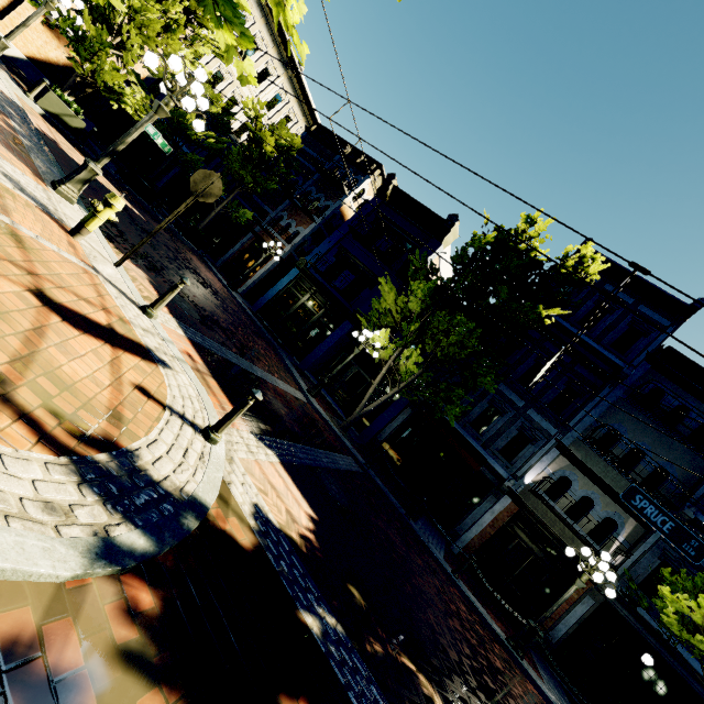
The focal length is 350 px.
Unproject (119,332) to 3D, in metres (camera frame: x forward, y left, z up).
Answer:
(4.66, 3.08, 0.26)

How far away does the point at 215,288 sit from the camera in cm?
1542

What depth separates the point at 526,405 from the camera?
15.3 m

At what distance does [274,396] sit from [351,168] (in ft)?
62.2

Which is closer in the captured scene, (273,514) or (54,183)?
(273,514)

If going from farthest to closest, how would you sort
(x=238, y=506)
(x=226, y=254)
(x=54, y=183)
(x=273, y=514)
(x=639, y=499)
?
1. (x=226, y=254)
2. (x=639, y=499)
3. (x=54, y=183)
4. (x=273, y=514)
5. (x=238, y=506)

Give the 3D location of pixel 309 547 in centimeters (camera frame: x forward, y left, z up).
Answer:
(466, 56, -259)

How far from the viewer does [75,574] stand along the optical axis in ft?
6.53

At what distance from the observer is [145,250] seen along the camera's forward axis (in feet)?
32.6

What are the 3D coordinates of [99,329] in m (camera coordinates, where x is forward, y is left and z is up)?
(4.27, 3.06, 0.27)

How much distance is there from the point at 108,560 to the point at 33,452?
888mm

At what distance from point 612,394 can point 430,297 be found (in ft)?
29.3

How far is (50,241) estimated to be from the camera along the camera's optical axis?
193 inches

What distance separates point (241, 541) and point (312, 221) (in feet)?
70.0

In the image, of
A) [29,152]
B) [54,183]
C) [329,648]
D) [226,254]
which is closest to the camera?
[329,648]

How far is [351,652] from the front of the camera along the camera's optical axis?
366 cm

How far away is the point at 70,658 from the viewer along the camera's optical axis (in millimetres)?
1738

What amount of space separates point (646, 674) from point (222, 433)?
53.9ft

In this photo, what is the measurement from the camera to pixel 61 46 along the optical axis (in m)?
16.8

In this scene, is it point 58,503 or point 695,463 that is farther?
point 695,463

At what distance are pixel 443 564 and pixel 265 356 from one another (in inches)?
347

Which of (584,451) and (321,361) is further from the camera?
(321,361)

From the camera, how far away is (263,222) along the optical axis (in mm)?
23188
